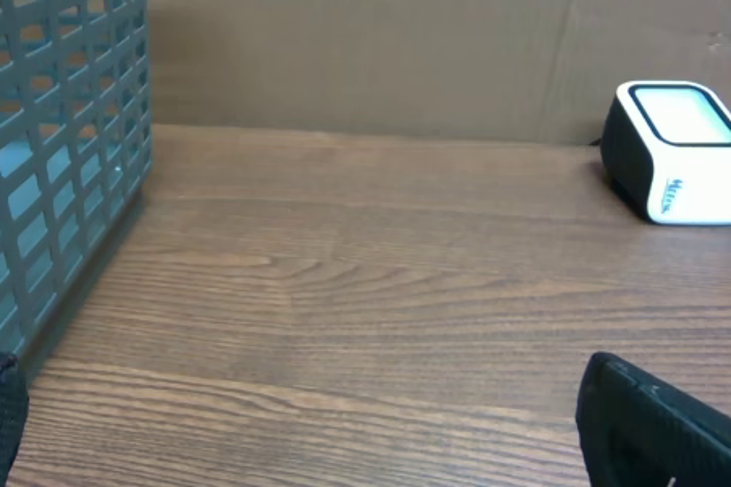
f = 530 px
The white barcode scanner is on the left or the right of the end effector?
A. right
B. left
A. right
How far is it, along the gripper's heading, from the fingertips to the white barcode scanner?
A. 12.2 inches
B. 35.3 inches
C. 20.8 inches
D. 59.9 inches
A. 12.2 inches
